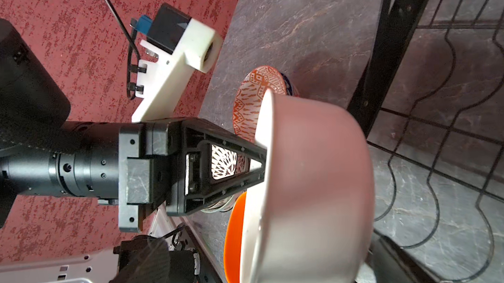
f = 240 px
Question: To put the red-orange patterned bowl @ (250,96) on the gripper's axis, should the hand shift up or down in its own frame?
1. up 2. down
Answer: 2.

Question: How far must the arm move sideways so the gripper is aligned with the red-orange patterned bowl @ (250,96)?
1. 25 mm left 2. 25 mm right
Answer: 1.

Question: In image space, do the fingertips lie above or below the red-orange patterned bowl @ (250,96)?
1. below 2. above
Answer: 1.

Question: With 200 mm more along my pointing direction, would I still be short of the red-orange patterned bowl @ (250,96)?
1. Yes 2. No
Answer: 1.

